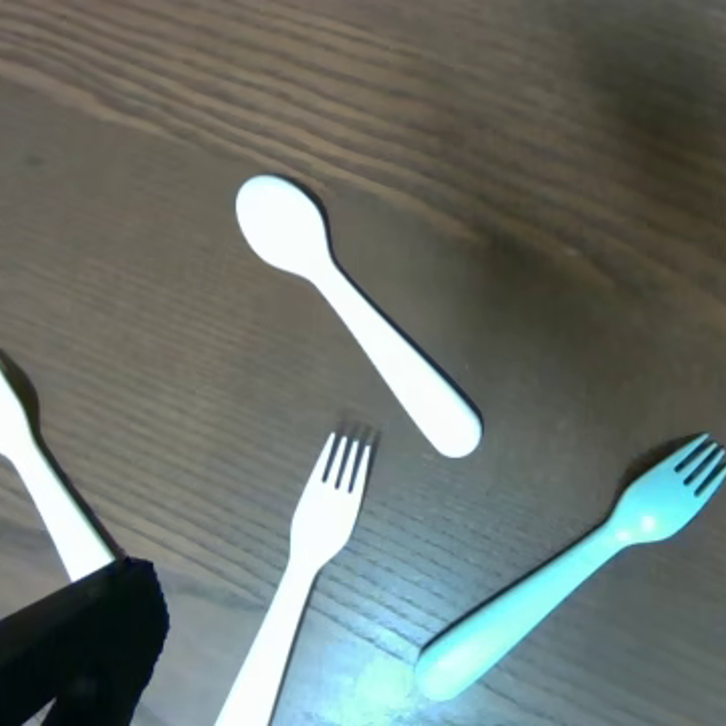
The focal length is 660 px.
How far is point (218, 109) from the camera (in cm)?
31.0
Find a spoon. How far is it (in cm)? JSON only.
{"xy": [281, 220], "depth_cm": 29.7}
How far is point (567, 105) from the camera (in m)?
0.299
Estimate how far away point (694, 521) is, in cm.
27.3
